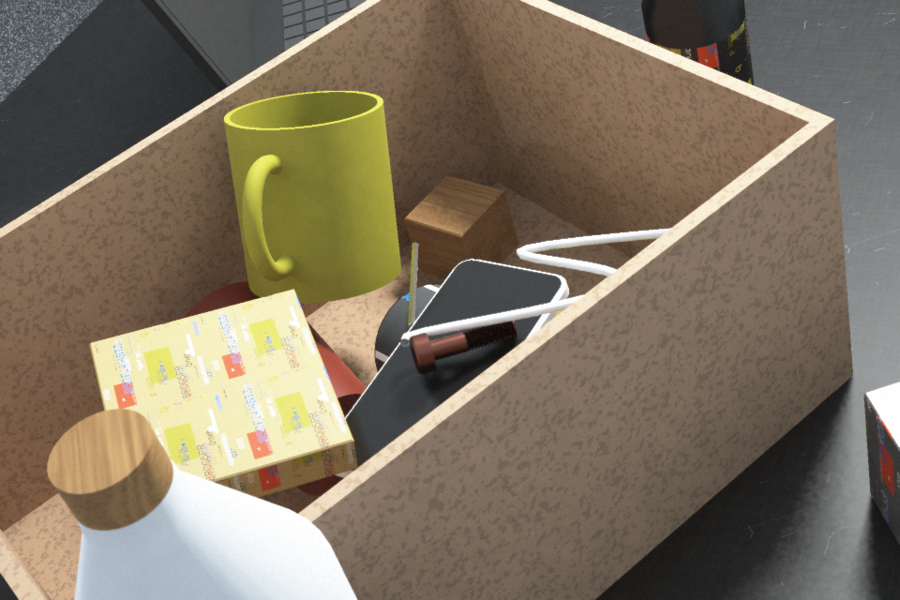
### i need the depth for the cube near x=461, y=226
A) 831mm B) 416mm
A

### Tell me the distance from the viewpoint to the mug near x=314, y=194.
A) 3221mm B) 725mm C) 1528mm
B

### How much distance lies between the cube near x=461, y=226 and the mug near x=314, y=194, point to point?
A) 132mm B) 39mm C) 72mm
A

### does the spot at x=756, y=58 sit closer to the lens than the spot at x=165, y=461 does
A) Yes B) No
B

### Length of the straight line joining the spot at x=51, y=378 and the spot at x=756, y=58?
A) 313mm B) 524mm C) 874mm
B

